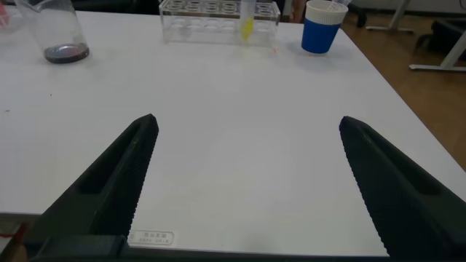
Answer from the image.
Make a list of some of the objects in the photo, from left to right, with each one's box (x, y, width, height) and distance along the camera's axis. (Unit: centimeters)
glass beaker: [15, 0, 75, 63]; 37.9 cm
plastic test tube: [240, 0, 16, 43]; 47.8 cm
blue paper cup: [301, 0, 47, 54]; 43.4 cm

